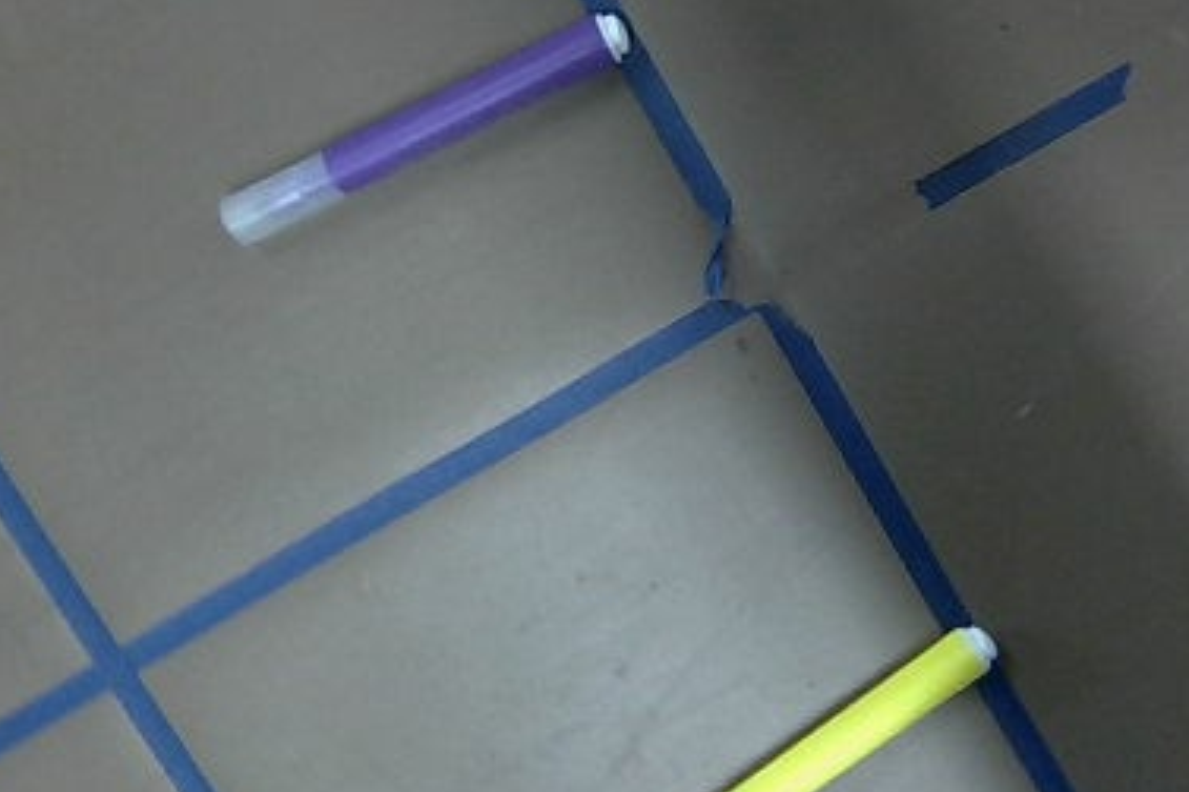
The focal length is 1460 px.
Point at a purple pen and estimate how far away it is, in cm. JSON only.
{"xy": [591, 45], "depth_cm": 43.6}
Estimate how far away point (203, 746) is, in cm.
46.5
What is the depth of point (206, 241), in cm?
44.8
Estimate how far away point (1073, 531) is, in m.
0.45
